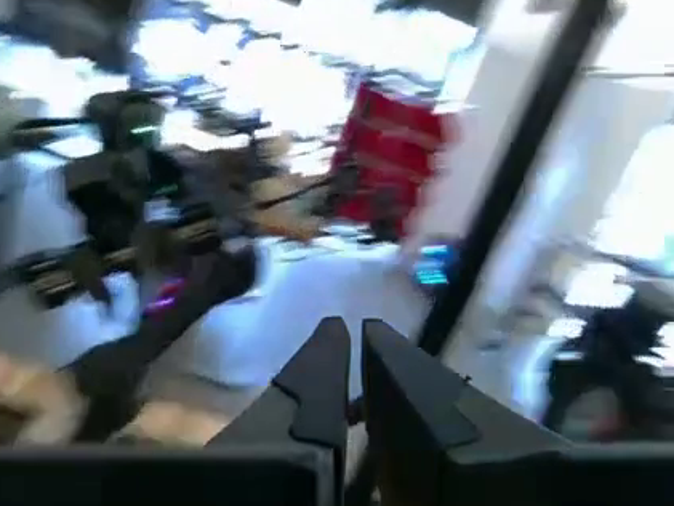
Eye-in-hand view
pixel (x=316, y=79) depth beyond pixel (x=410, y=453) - 3.8 m
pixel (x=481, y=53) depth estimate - 4.0 m
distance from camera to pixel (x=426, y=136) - 3.6 m
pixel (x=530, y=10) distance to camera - 3.9 m
